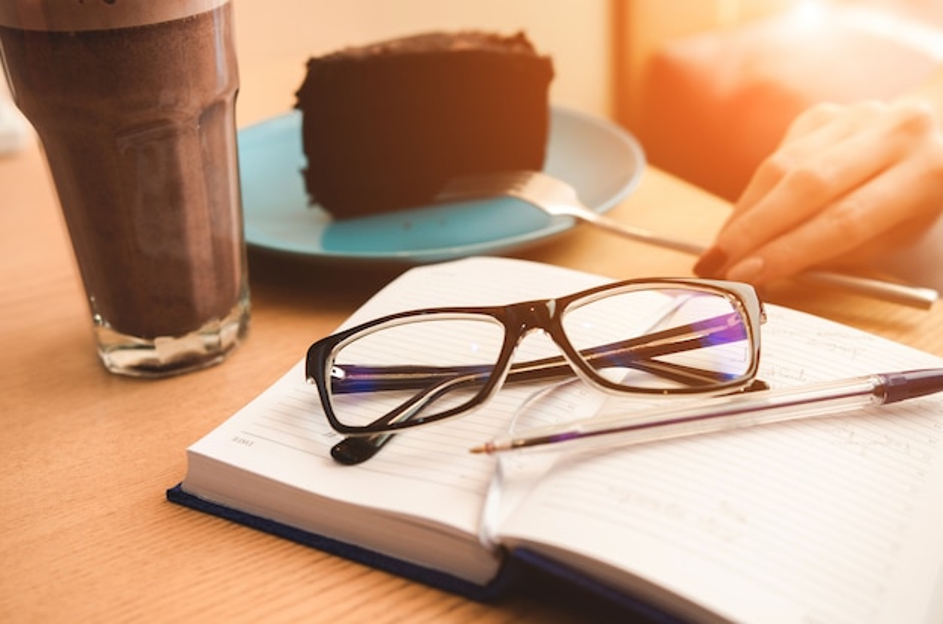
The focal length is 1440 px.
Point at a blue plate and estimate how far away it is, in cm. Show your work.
Location: (425, 225)
Endpoints: (244, 213), (636, 183)
Span in pixels = sqrt((636 - 244)^2 + (213 - 183)^2) = 393 px
Physical span: about 15.9 cm
Distance from the camera = focal length * physical span / span in pixels = 1440 * 15.9 / 393 = 58.3 cm
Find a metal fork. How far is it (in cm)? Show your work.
Location: (571, 207)
Endpoints: (454, 180), (933, 302)
Span in pixels = sqrt((933 - 454)^2 + (302 - 180)^2) = 494 px
Physical span: about 19.4 cm
Distance from the camera = focal length * physical span / span in pixels = 1440 * 19.4 / 494 = 56.6 cm
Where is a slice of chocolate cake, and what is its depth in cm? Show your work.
Location: (421, 116)
Endpoints: (306, 149), (550, 80)
Span in pixels = sqrt((550 - 306)^2 + (149 - 80)^2) = 254 px
Physical span: about 10.3 cm
Distance from the camera = focal length * physical span / span in pixels = 1440 * 10.3 / 254 = 58.4 cm
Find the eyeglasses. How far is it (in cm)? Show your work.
Location: (582, 338)
Endpoints: (311, 379), (762, 320)
Span in pixels = sqrt((762 - 311)^2 + (379 - 320)^2) = 455 px
Physical span: about 13.8 cm
Distance from the camera = focal length * physical span / span in pixels = 1440 * 13.8 / 455 = 43.7 cm
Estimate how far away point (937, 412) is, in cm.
41.9
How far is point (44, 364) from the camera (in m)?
0.50
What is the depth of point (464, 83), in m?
0.58
